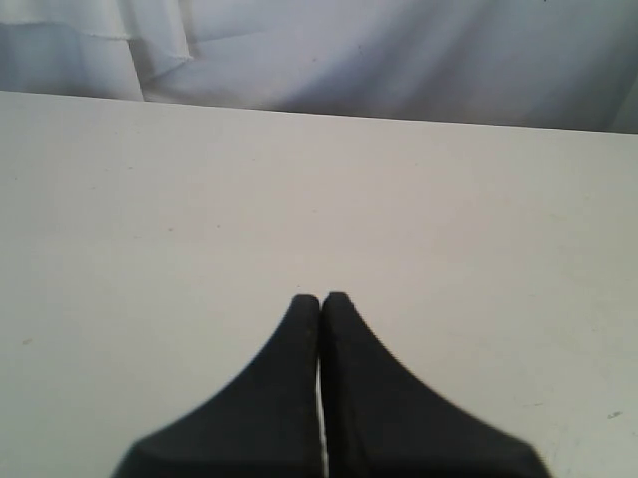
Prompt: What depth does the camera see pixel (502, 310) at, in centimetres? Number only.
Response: 37.8

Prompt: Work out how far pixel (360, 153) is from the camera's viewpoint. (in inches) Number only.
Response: 22.6

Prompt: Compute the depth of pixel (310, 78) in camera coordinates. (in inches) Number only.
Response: 30.3

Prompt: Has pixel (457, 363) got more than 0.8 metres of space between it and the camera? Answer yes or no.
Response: No.

